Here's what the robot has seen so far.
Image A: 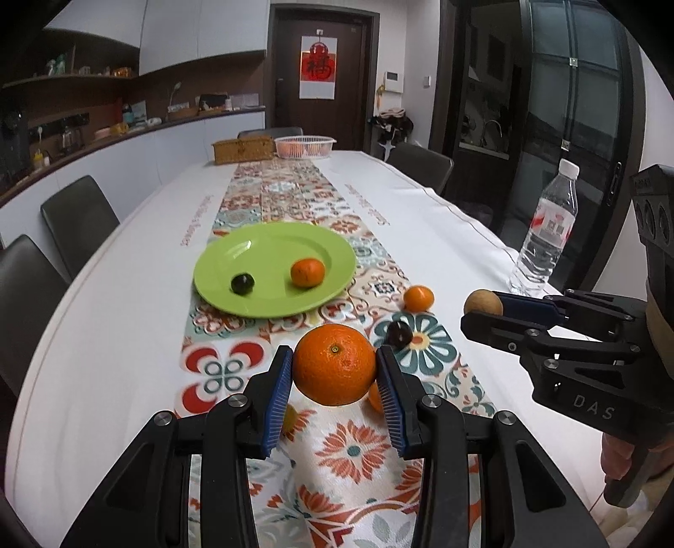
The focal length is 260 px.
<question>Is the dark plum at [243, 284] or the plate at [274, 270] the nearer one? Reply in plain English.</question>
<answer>Between the plate at [274, 270] and the dark plum at [243, 284], the nearer to the camera turns out to be the dark plum.</answer>
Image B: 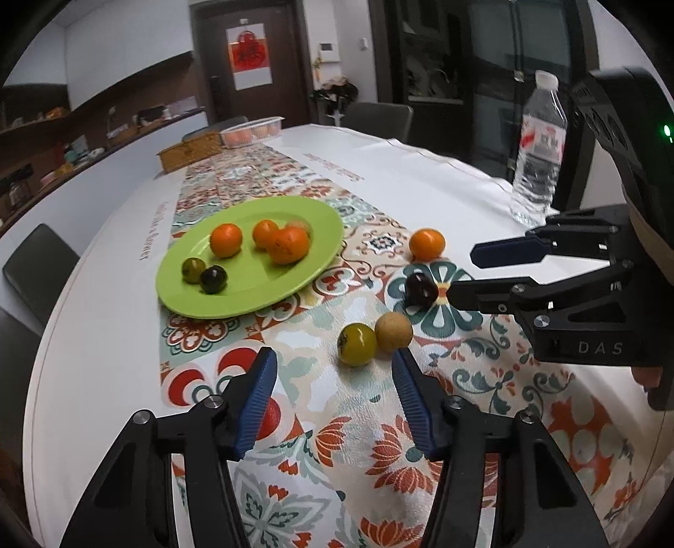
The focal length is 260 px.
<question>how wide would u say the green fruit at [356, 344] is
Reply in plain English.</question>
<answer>The physical width of the green fruit at [356, 344] comes out to 2.6 cm.</answer>
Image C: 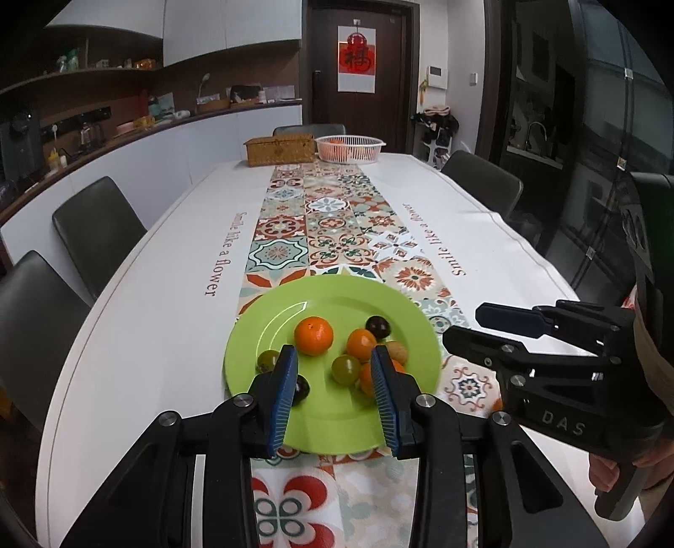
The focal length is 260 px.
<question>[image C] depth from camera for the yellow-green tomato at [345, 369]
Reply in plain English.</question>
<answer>The depth at the yellow-green tomato at [345, 369] is 22.4 cm.</answer>
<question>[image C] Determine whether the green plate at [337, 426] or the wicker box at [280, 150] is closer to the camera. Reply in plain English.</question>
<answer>For the green plate at [337, 426] versus the wicker box at [280, 150], closer to the camera is the green plate.</answer>
